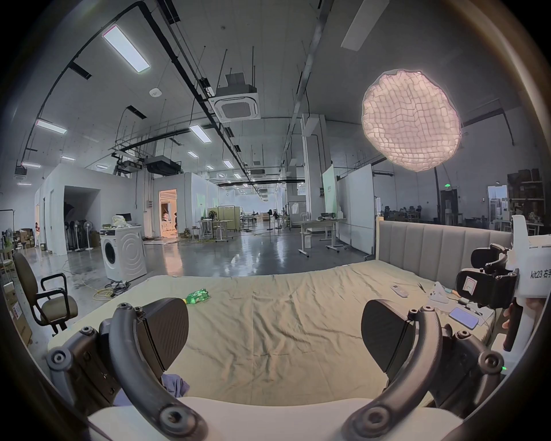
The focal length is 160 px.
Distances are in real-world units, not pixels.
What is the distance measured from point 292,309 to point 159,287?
0.931 m

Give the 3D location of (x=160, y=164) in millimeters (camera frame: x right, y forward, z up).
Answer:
(-4778, 5432, 2371)

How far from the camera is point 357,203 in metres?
3.331

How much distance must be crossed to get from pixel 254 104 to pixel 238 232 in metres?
5.279

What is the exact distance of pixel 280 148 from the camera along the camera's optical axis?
787.6cm

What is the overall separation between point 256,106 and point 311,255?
137.12 inches

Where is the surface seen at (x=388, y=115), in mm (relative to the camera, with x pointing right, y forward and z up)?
(878, 899, 824)

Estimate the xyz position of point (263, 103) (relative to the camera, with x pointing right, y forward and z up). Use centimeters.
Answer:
(-47.4, 517.9, 448.0)

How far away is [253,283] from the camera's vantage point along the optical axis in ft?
3.487

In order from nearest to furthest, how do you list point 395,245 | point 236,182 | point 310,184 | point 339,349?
1. point 339,349
2. point 395,245
3. point 310,184
4. point 236,182

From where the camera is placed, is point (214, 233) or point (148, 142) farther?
point (214, 233)

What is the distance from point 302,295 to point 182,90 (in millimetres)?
6318

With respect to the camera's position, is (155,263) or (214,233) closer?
(155,263)

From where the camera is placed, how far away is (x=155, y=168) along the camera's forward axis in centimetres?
556.9

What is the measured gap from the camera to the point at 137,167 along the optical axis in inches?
211.02

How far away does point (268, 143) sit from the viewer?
763.0 centimetres

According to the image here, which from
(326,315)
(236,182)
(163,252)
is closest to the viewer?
(326,315)

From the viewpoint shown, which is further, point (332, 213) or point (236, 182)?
point (236, 182)

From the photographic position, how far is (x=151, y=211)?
243.65 inches

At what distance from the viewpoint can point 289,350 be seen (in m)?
0.451

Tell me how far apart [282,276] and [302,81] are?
4.566 metres

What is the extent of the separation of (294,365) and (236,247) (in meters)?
4.403

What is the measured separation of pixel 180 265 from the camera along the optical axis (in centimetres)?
295.4
